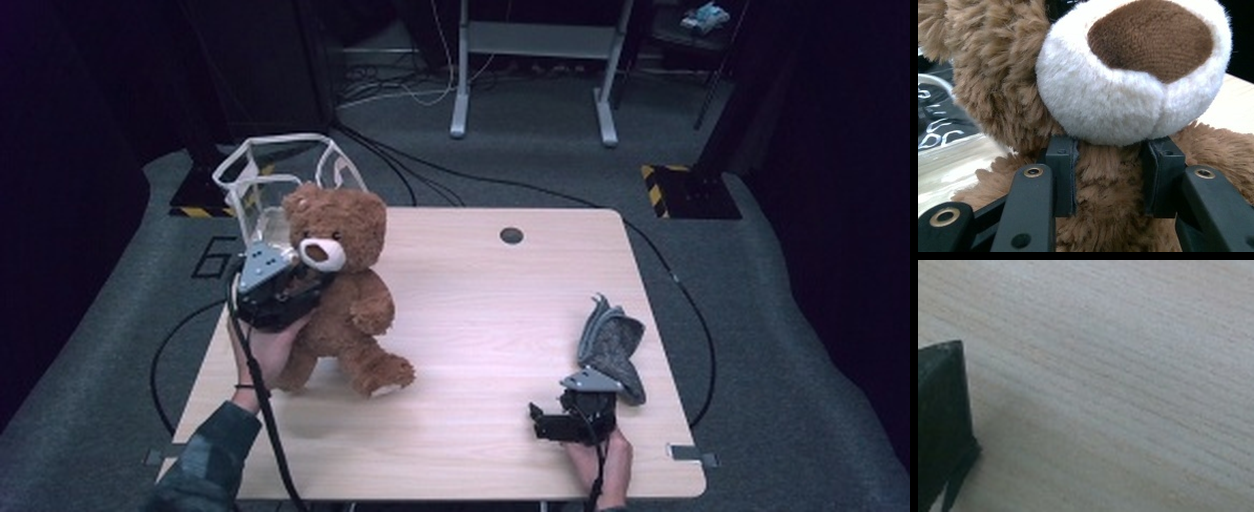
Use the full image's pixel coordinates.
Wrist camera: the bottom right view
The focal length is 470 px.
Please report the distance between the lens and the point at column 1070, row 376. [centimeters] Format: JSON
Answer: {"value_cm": 11.0}
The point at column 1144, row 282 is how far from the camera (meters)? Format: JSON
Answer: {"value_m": 0.117}
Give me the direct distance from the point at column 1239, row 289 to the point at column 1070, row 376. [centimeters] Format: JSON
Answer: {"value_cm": 4.8}
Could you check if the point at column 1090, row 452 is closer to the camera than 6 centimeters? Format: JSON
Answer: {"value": false}
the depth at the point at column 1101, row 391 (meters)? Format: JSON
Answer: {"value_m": 0.108}
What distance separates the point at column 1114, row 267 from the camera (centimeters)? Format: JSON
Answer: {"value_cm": 12.0}
